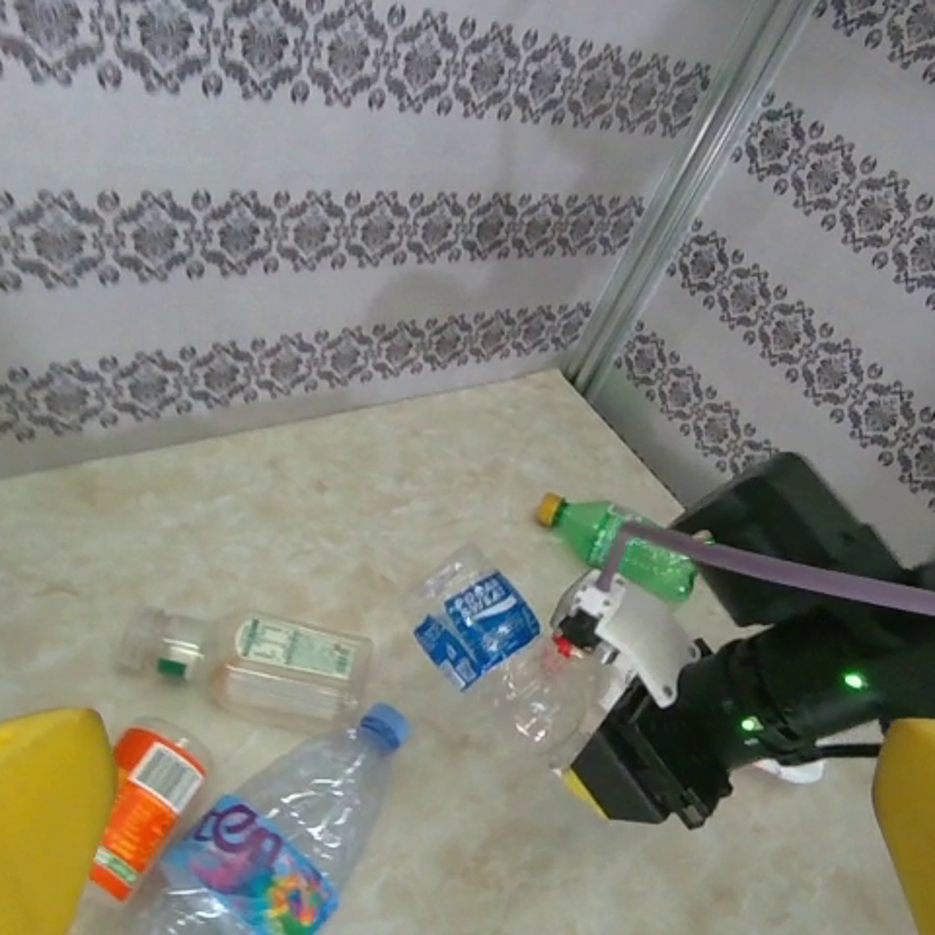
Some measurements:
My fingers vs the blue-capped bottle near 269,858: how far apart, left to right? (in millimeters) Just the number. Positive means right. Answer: -124
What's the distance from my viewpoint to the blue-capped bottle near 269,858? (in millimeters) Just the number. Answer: 423
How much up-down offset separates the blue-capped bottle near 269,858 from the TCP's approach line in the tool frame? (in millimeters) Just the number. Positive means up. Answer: -305
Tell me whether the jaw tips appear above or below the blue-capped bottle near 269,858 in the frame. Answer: above
